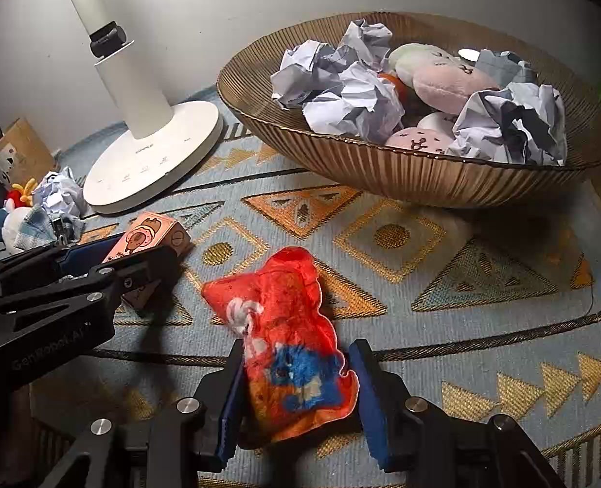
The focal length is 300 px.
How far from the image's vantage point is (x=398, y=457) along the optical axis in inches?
2.21

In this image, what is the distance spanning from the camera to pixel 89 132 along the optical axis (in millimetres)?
341

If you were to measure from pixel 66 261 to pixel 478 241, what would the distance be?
0.242 m

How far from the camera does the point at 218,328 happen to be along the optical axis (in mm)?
146

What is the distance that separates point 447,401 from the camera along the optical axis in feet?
0.340

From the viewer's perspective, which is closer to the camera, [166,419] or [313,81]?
[166,419]

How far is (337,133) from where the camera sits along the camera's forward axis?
0.157 meters

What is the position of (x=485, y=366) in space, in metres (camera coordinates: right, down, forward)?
(0.083, 0.053, 0.108)

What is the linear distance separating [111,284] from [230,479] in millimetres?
102

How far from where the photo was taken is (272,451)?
10.5cm

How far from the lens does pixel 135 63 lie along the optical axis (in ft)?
0.711

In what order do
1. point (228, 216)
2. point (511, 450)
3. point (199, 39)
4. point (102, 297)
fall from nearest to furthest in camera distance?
1. point (511, 450)
2. point (102, 297)
3. point (228, 216)
4. point (199, 39)

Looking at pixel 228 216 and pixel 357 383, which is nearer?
pixel 357 383

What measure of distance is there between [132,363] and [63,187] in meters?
0.189

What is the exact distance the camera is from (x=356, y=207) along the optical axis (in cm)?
17.6

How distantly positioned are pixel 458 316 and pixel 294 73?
175 mm

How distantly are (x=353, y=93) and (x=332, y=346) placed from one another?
143 mm

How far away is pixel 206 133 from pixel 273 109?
6.8 centimetres

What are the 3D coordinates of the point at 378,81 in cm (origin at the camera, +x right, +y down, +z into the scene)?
(4.9, -10.5, 16.8)

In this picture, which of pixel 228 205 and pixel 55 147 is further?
pixel 55 147

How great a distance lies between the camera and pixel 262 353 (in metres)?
0.100

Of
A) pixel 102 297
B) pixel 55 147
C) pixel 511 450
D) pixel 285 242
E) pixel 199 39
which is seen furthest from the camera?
pixel 55 147

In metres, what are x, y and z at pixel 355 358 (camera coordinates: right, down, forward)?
(0.020, 0.042, 0.103)
